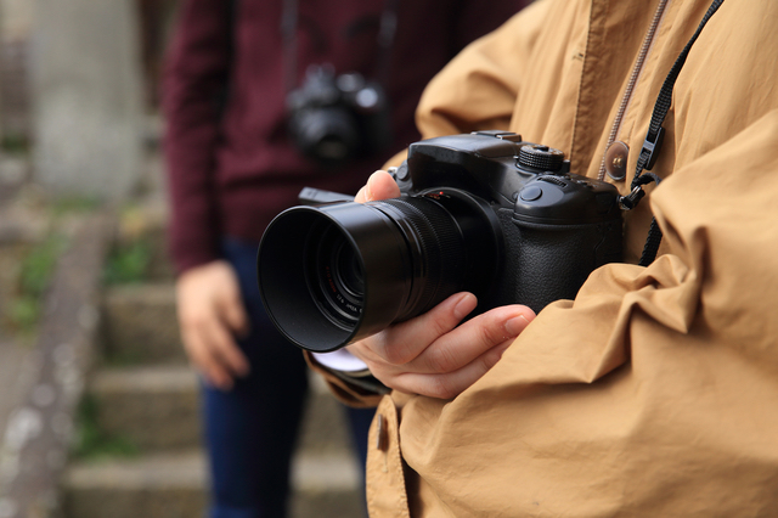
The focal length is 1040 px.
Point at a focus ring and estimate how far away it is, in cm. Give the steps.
Location: (430, 249)
Opposite edges: (418, 197), (443, 299)
Apparent size = √((443 - 418)² + (299 - 197)²) = 105 px
Physical size ≈ 5.4 cm
Distance from the camera = focal length × physical size / apparent size = 1040 × 5.4 / 105 = 53.5 cm
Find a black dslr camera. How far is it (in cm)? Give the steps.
Location: (440, 241)
Opposite edges: (261, 288), (615, 193)
Apparent size = √((615 - 261)² + (288 - 193)²) = 367 px
Physical size ≈ 19.1 cm
Distance from the camera = focal length × physical size / apparent size = 1040 × 19.1 / 367 = 54.1 cm
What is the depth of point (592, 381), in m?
0.46
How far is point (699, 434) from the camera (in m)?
0.43
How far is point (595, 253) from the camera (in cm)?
52.5
